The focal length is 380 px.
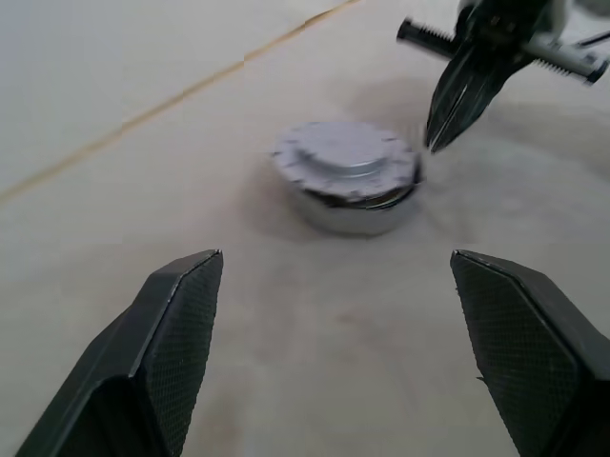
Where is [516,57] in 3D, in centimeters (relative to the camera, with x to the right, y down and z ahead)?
(12.9, -10.9, 22.7)

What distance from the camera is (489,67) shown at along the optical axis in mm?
229

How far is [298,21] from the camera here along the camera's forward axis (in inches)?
17.45

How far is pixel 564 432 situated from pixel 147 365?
6.8 cm

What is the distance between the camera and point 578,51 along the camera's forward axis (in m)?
0.222

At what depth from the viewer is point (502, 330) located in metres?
0.077

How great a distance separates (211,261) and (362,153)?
0.162 meters

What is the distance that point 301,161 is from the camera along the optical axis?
23.8 centimetres

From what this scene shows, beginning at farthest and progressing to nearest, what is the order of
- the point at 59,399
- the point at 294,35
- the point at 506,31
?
1. the point at 294,35
2. the point at 506,31
3. the point at 59,399

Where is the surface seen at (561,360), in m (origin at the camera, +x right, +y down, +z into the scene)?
(0.042, 0.020, 0.061)

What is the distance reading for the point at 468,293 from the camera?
9.4 centimetres

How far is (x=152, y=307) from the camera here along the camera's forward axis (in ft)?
0.223

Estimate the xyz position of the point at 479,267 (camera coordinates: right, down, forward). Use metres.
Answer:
(0.041, 0.008, 0.088)

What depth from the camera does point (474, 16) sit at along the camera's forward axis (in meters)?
0.225

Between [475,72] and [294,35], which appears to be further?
[294,35]

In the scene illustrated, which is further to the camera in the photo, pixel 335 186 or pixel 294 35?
pixel 294 35

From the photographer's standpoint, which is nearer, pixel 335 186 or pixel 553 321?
pixel 553 321

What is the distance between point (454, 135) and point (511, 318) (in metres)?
0.191

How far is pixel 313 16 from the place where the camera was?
1.490ft

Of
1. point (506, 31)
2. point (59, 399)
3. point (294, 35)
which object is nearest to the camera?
point (59, 399)

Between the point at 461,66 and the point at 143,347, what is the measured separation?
24.6cm

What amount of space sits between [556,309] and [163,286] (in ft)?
0.240

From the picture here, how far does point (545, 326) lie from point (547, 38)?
23.2 centimetres
